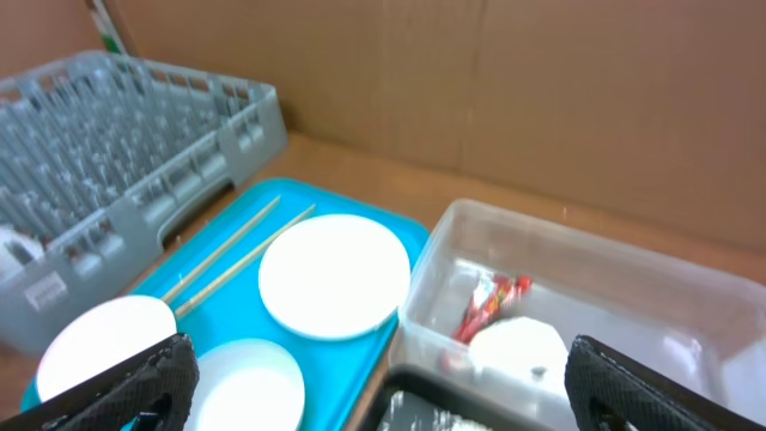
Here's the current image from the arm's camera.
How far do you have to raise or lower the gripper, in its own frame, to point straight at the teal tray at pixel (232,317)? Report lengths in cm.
down 22.6
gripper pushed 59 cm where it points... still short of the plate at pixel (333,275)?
no
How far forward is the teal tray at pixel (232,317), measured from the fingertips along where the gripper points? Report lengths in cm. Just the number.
28.7
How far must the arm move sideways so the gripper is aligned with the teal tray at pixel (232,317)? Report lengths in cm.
left 17.3
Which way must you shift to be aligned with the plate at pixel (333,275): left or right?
left
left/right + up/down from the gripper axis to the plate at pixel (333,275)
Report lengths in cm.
left 6.1 / down 20.2
